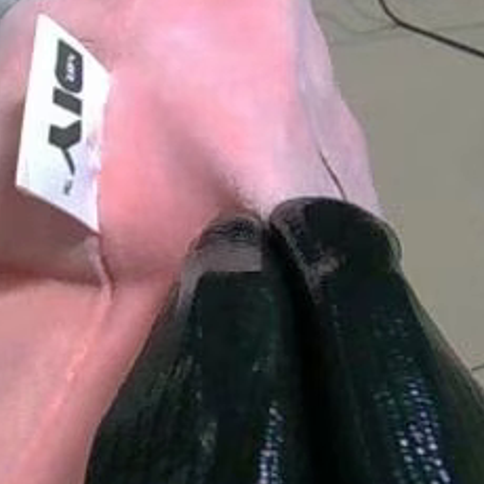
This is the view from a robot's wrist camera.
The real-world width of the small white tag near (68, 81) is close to 0.012 m.
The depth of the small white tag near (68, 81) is 0.136 m.
